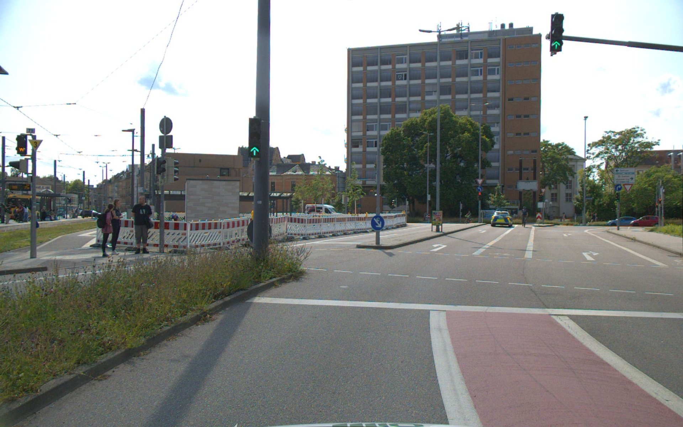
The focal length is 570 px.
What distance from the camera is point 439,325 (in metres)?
7.80

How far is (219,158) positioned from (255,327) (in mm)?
62139

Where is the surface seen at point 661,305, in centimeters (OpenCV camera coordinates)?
(547, 159, 999)

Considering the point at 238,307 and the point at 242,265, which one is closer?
the point at 238,307

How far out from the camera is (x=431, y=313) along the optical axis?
8.55m

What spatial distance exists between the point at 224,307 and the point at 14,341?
3338mm

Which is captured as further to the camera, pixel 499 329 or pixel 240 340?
pixel 499 329

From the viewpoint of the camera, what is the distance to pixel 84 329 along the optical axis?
17.9 ft

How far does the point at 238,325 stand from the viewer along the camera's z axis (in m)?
7.39

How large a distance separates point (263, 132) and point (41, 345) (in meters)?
8.02

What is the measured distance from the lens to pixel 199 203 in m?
30.0

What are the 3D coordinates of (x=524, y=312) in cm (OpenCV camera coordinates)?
(275, 151, 889)

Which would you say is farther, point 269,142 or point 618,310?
point 269,142

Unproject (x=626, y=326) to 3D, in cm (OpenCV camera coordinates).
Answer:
(391, 154, 803)

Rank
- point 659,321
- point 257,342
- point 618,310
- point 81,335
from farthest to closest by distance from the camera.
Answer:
point 618,310 > point 659,321 > point 257,342 > point 81,335

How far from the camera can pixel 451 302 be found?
9.66 meters

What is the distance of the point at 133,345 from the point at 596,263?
15897 mm

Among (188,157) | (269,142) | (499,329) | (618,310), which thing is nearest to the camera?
(499,329)

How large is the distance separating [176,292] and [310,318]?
1849mm

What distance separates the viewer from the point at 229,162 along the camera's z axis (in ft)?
222

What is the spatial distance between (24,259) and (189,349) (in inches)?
516

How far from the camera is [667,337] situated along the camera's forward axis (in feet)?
24.2

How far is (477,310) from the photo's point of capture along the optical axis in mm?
9044
